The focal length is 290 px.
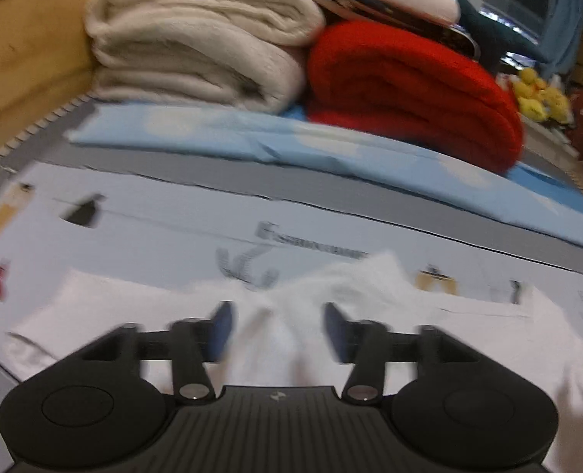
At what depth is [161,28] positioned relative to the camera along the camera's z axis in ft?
1.432

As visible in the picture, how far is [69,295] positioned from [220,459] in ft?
0.897

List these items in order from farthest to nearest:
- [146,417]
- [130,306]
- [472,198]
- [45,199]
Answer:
[472,198], [45,199], [130,306], [146,417]

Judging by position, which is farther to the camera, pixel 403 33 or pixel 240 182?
pixel 403 33

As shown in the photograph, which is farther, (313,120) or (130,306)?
(313,120)

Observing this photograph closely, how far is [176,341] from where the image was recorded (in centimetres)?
8.2

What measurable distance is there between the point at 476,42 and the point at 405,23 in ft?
0.911

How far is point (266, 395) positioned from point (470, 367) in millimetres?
57

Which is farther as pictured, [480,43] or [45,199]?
[480,43]

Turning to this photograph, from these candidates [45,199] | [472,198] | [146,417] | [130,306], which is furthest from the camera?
[472,198]

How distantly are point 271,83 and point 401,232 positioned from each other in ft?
1.177

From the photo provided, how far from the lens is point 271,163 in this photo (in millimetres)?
438

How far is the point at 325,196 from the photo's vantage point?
39.3cm

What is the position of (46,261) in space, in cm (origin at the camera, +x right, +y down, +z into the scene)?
(-27.7, 2.7, 23.5)

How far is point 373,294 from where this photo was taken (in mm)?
279

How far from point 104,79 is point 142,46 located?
0.162 meters

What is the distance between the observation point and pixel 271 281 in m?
0.274

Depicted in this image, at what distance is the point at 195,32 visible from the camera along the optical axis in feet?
1.435

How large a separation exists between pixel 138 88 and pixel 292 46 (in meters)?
0.381

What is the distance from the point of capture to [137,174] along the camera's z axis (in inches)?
14.72

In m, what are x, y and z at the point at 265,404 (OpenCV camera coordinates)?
(-0.005, 0.038, 0.056)

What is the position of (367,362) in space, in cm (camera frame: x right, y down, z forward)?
(2.2, 3.6, 7.5)

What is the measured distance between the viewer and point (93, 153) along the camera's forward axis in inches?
15.95
